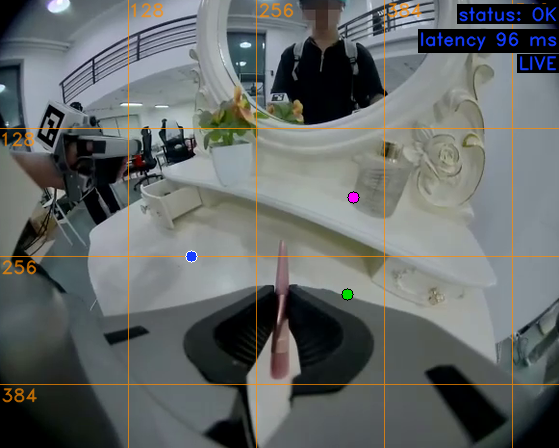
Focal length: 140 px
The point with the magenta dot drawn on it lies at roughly 19.9 centimeters from the camera.
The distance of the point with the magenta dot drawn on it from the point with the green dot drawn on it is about 14.1 centimeters.
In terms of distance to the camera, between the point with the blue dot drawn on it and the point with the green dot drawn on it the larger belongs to the point with the blue dot drawn on it.
